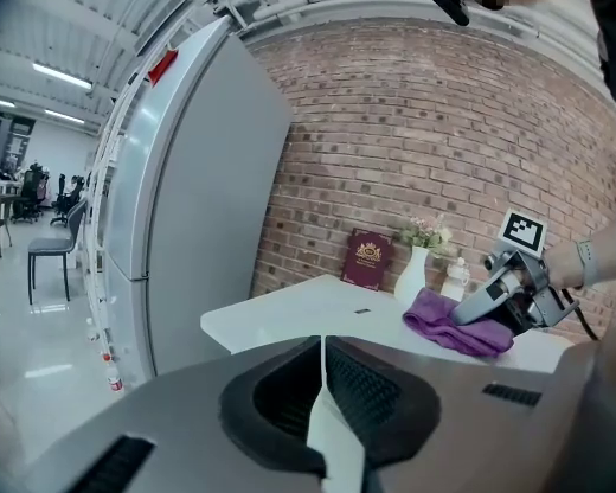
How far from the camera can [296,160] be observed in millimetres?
865

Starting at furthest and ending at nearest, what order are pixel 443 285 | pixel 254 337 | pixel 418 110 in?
pixel 418 110 → pixel 443 285 → pixel 254 337

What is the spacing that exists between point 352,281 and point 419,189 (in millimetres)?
476

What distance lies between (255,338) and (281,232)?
0.683 metres

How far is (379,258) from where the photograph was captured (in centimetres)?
65.7

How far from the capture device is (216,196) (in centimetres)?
57.4

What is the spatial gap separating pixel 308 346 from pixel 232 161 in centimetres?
67.5

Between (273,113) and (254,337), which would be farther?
(273,113)

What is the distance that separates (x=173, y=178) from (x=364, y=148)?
0.744 metres

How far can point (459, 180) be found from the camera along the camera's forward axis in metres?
0.571

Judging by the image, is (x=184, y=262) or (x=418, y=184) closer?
(x=184, y=262)

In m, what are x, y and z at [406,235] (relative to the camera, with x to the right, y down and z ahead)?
(0.354, -0.042, 0.588)

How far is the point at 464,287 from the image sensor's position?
0.558m

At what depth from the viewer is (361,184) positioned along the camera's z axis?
736 millimetres

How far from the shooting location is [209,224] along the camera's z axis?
57.9cm

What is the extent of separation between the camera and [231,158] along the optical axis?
58.3cm

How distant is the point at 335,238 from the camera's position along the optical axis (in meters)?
0.779

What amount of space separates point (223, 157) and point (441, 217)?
764 millimetres

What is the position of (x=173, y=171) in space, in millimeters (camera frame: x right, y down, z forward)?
(-376, -209, 419)

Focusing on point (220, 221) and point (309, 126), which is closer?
point (220, 221)

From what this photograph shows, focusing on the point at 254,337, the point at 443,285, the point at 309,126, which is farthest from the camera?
the point at 309,126

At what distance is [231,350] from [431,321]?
265 millimetres

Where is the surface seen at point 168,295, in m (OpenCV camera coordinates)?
(-0.444, 0.153, 0.485)
